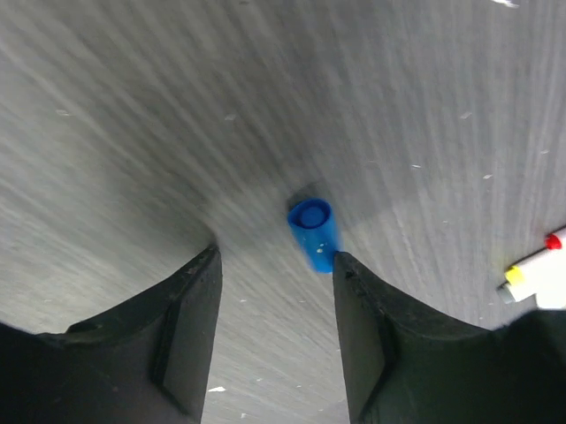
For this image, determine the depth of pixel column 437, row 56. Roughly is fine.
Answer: 0.12 m.
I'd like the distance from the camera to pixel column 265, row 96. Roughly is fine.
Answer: 0.11 m.
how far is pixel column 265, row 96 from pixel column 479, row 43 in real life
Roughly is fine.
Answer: 0.07 m.
